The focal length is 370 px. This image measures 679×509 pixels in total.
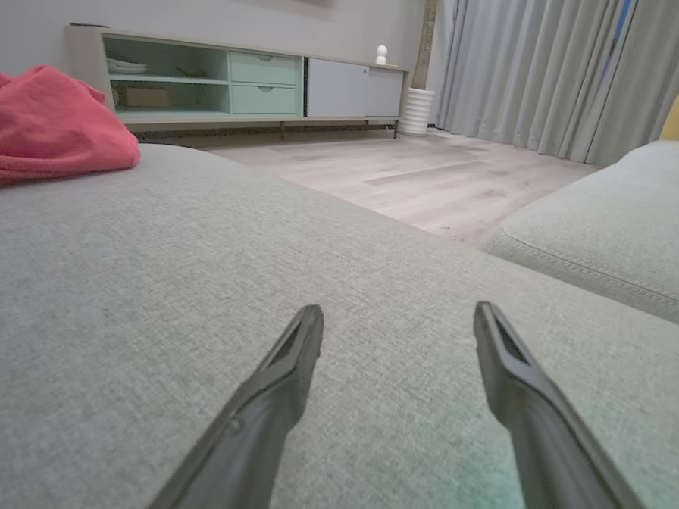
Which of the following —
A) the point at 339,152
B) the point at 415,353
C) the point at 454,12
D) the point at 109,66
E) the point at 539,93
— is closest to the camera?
the point at 415,353

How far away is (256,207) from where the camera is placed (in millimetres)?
281

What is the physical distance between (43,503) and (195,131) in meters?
2.499

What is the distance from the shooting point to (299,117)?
2.354 m

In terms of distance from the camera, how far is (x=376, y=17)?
2.921m

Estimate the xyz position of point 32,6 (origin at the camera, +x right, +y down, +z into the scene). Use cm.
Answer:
(-126.5, -102.7, 172.9)

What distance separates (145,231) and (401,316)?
15.1cm

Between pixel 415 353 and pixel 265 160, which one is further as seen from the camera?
pixel 265 160

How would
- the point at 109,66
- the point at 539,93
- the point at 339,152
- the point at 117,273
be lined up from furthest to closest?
1. the point at 539,93
2. the point at 339,152
3. the point at 109,66
4. the point at 117,273

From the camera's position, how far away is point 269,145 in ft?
7.622

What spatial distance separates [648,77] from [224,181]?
11.538ft

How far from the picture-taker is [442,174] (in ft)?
6.875

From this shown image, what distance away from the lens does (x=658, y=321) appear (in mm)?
179

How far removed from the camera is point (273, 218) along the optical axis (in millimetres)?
261

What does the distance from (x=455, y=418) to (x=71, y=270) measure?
0.174 metres

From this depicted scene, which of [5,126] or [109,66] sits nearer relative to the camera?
[5,126]

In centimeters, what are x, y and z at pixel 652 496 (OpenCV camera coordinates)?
(8.3, 6.5, 8.2)

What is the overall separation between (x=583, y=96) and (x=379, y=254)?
3.563 metres

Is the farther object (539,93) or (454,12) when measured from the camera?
(454,12)

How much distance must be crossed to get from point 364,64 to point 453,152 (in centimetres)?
85.9

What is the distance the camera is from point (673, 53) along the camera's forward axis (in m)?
2.425

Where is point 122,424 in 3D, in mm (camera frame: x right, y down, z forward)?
(-59, 46, 105)

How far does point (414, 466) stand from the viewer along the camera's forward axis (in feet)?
0.301
